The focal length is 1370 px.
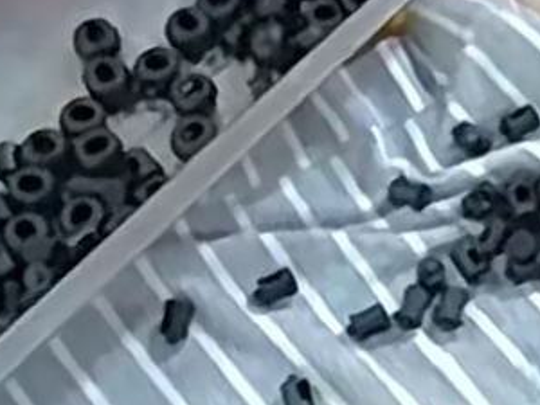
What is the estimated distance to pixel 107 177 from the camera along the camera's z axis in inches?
19.01

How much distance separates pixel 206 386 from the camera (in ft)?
1.506

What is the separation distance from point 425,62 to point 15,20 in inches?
6.19

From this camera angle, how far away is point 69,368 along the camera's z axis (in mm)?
467

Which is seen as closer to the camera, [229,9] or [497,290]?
[497,290]

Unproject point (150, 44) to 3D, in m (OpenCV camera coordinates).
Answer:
(-0.044, -0.059, 0.515)

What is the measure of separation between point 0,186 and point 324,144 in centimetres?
11.4

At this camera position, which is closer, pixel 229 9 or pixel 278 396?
pixel 278 396

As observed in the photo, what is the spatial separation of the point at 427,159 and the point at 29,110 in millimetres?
144

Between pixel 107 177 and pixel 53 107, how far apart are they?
0.040 m

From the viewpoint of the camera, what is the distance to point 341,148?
1.601 feet

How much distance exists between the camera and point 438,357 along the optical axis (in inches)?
17.87

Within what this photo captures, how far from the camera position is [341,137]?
0.486 meters

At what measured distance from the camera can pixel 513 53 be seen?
489 millimetres

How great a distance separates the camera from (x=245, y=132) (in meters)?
0.460

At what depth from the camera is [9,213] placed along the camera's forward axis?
48.1cm

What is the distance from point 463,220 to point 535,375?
5.9 cm

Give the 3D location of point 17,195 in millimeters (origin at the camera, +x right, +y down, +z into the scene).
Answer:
(-86, -3, 484)

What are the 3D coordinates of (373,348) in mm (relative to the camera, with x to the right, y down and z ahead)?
(34, 48, 455)

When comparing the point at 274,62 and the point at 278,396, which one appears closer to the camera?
the point at 278,396

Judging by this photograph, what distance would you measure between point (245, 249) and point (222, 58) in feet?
0.276
